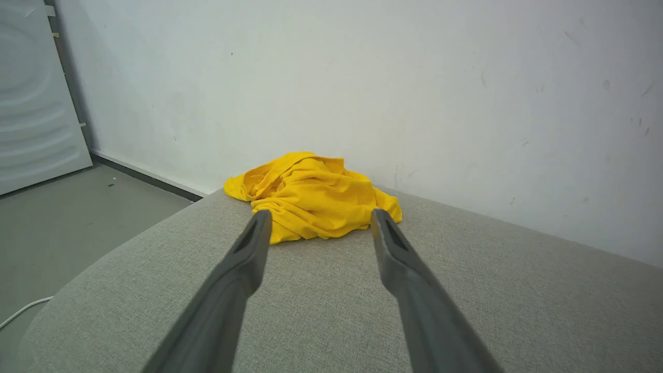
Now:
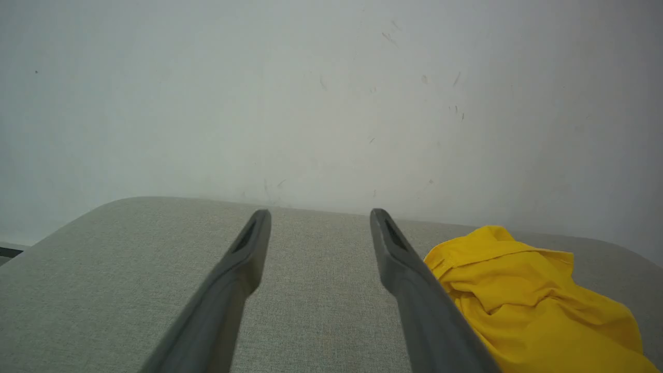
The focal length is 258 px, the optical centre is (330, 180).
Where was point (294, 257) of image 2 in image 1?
[442, 241]
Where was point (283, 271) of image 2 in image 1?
[435, 251]
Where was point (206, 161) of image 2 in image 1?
[347, 143]
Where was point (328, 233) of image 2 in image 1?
[471, 228]
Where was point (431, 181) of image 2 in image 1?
[586, 200]
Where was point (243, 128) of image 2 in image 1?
[388, 116]
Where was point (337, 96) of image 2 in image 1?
[494, 93]
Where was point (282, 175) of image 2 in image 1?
[414, 166]
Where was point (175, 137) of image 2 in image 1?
[327, 118]
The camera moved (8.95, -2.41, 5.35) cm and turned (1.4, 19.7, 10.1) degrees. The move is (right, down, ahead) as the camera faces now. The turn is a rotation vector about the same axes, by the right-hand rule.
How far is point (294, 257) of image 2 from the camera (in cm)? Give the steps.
Match in image 1: (442, 241)
Lens distortion: small
Corrected for the turn = (442, 241) rotated by (-1.4, -19.7, -10.1) degrees = (356, 231)
Disparity in x = 356 − 294 = 62 px
Pixels from centre = 356 − 330 = 26 px
Depth = (focal length × move right − pixels from centre × move ahead) ÷ disparity = (258 × 8.95 − 26 × 5.35) ÷ 62 = (2309.1 − 139.1) ÷ 62 = 2170 ÷ 62 = 35.0 cm
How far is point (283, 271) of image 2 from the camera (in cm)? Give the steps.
Match in image 1: (435, 251)
Lens distortion: small
Corrected for the turn = (435, 251) rotated by (-1.4, -19.7, -10.1) degrees = (352, 241)
Disparity in x = 352 − 283 = 69 px
Pixels from centre = 352 − 330 = 22 px
Depth = (focal length × move right − pixels from centre × move ahead) ÷ disparity = (258 × 8.95 − 22 × 5.35) ÷ 69 = (2309.1 − 117.7) ÷ 69 = 2191.4 ÷ 69 = 31.8 cm
